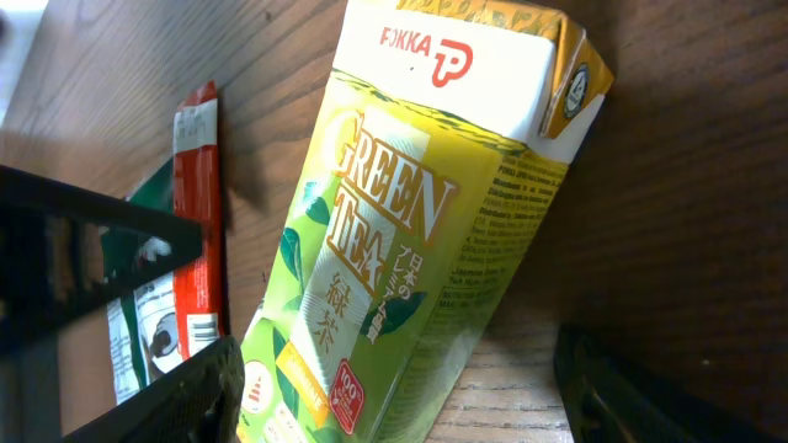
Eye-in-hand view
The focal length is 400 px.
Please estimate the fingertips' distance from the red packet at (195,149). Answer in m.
Something like 0.163 meters.

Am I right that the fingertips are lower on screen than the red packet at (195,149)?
Yes.

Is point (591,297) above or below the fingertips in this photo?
In the photo, point (591,297) is above the fingertips.

